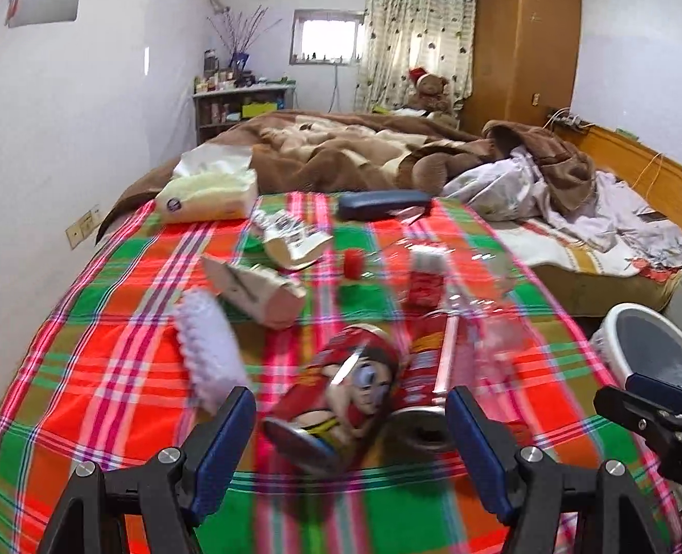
Between the spot at pixel (x=535, y=117) and the spot at pixel (x=302, y=529), the one closer to the camera is the spot at pixel (x=302, y=529).
Comparing the spot at pixel (x=558, y=320) with the spot at pixel (x=206, y=241), the object at greater depth is the spot at pixel (x=206, y=241).
As the crow flies, the spot at pixel (x=332, y=45) to the spot at pixel (x=558, y=320) is 109.9 inches.
Between the spot at pixel (x=147, y=431) and the spot at pixel (x=332, y=45), the nearer to the camera turns out to be the spot at pixel (x=147, y=431).
Looking through the camera, the spot at pixel (x=407, y=78) is about 88.4 inches away.
